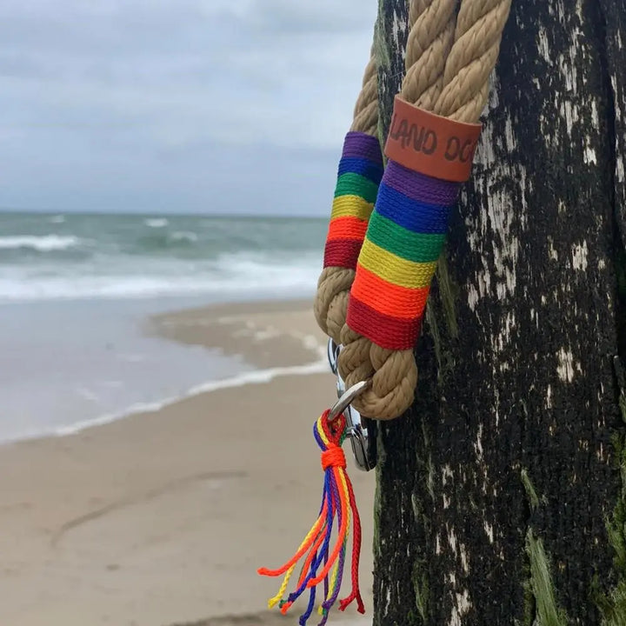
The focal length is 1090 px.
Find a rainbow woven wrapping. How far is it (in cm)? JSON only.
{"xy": [399, 257], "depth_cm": 35.9}
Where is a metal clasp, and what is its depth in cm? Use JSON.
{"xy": [352, 416], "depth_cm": 40.3}
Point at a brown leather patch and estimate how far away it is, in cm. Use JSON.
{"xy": [431, 143], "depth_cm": 34.6}
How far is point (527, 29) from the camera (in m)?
0.35
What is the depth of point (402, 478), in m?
0.40
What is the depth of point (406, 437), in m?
0.39
